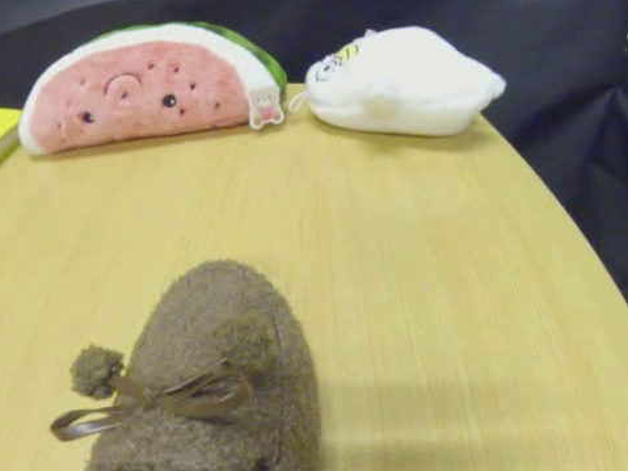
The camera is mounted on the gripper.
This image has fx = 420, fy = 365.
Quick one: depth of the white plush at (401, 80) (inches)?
14.4

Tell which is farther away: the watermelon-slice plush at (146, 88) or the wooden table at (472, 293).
watermelon-slice plush

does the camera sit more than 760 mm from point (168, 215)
No

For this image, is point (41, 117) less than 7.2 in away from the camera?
No

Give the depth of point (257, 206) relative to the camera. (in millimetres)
329

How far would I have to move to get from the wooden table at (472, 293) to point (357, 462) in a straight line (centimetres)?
14.0

